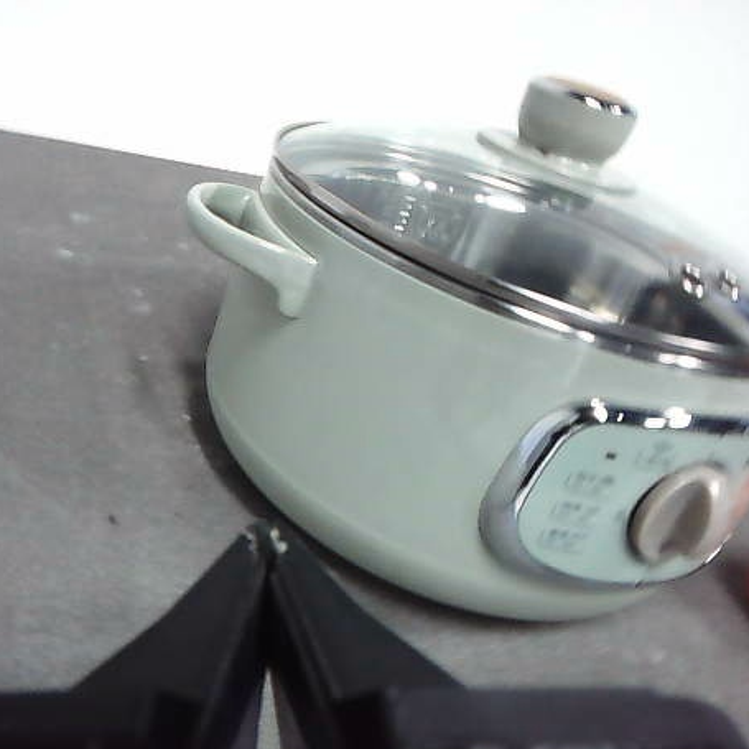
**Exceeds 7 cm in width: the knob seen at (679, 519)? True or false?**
False

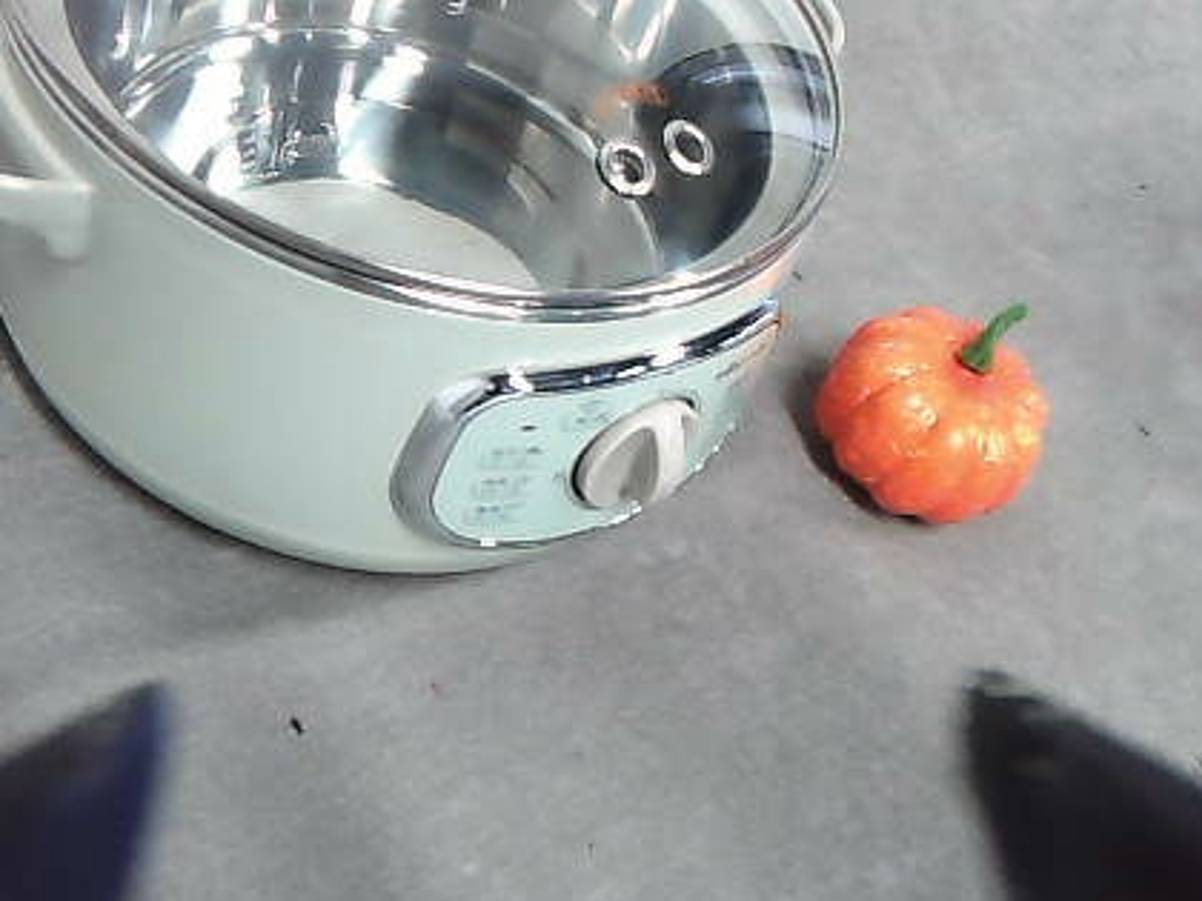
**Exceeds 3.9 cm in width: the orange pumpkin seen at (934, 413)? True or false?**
True

